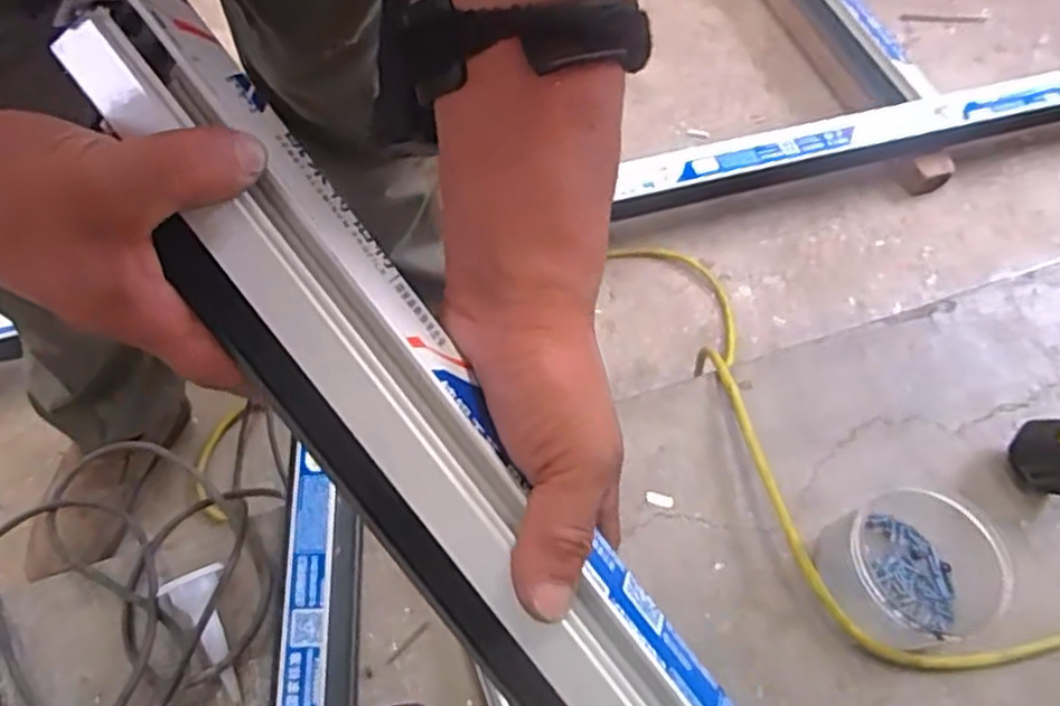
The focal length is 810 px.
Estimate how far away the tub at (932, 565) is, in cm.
61.6
